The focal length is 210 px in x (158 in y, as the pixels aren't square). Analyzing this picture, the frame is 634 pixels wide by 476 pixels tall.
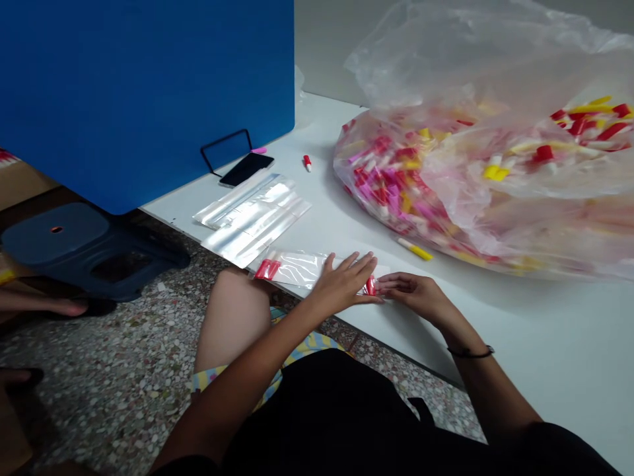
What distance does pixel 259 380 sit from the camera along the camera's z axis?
0.248 metres

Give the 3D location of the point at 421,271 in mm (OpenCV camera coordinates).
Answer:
(196, 83, 410)

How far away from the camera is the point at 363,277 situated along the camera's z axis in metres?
0.346

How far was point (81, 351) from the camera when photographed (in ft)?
2.576

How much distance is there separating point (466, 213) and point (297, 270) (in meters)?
0.317

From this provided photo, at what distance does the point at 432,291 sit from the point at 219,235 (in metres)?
0.365

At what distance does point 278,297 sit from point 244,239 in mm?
191

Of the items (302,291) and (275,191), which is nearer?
(302,291)

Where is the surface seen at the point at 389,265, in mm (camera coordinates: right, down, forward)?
(137, 70, 408)

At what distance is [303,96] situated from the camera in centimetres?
65.7

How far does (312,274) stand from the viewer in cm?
38.1

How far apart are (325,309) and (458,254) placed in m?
0.276

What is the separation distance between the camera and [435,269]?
1.349 feet

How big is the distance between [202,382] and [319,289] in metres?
0.242

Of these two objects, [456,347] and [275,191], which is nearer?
[456,347]

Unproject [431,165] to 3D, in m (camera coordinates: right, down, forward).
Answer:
(0.182, -0.155, 0.349)

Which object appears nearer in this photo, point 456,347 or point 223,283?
point 456,347

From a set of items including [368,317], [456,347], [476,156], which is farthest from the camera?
[476,156]

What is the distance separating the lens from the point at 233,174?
527mm

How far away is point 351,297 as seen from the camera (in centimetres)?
32.9

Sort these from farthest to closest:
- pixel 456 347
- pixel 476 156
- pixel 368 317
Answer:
1. pixel 476 156
2. pixel 368 317
3. pixel 456 347

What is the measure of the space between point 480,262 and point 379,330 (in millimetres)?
230

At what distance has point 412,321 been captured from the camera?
35.3cm
